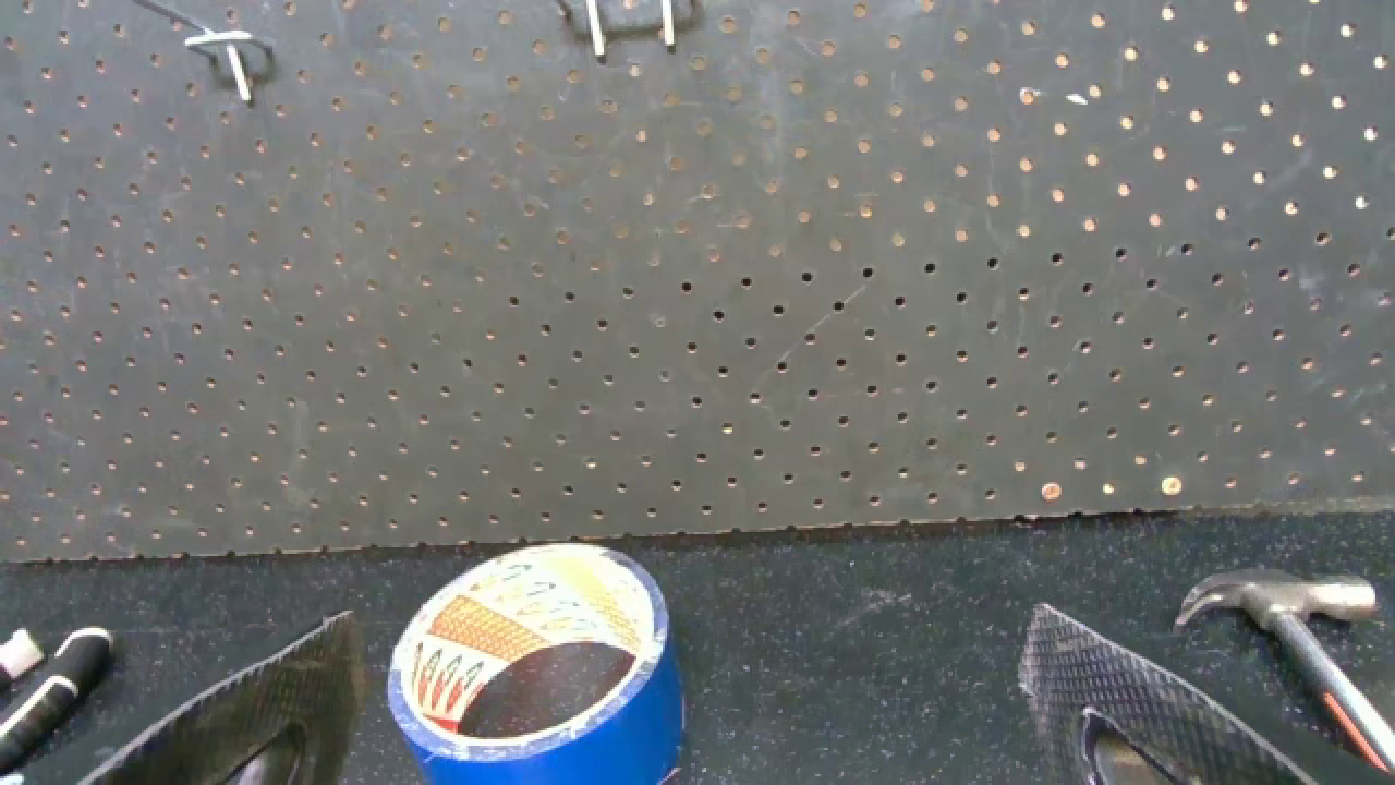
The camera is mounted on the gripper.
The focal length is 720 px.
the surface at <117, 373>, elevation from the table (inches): 3.8
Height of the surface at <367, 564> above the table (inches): 0.0
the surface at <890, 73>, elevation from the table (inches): 7.5
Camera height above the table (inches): 8.9
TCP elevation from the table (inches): 5.9
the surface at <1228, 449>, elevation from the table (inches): 1.3
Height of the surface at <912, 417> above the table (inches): 2.1
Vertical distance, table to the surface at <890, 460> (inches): 1.4
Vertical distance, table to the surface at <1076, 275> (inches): 4.3
